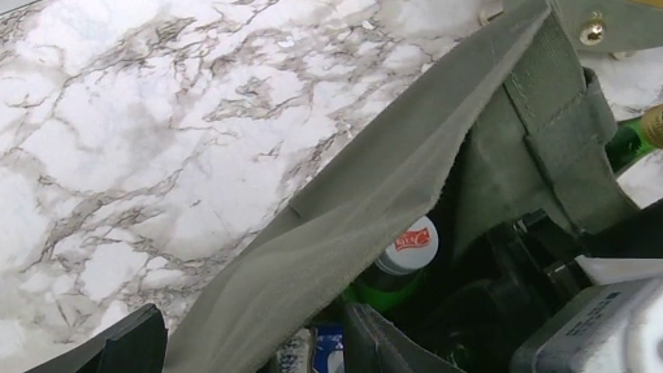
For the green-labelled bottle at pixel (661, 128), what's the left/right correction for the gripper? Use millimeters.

Right by 252 mm

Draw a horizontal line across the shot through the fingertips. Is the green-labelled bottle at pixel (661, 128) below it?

No

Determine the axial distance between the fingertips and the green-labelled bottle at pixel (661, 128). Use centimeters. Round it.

18 cm

